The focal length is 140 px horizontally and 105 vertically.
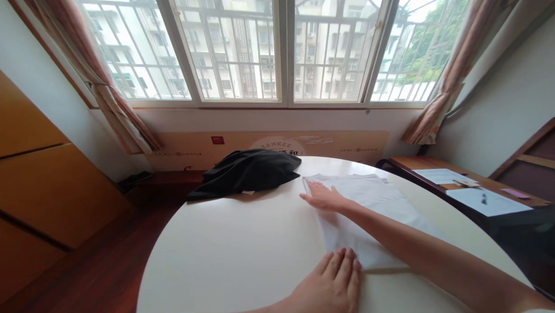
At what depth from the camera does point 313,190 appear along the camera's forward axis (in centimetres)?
41.6

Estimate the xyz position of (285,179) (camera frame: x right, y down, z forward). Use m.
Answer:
(0.032, 0.111, 0.531)

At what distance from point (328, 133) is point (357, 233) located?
1291 millimetres

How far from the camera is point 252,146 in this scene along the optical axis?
4.764 ft

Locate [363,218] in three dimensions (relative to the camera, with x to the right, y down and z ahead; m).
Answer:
(0.168, 0.160, 0.268)

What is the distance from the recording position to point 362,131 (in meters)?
1.414

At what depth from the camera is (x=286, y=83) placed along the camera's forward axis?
1167 mm

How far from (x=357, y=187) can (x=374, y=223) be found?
230 mm

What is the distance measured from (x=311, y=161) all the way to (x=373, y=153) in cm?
123.9

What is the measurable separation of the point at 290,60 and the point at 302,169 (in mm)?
1127

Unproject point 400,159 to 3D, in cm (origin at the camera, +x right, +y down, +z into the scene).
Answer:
(115.0, 4.2, 123.6)

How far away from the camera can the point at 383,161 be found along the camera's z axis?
4.331 feet

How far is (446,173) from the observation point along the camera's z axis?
0.946 metres

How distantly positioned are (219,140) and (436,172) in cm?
182.7

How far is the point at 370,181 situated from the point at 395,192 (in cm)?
8.1

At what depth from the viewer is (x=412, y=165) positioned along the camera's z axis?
1.105 metres

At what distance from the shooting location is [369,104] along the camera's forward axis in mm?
1244

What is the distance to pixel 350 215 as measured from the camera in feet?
0.949
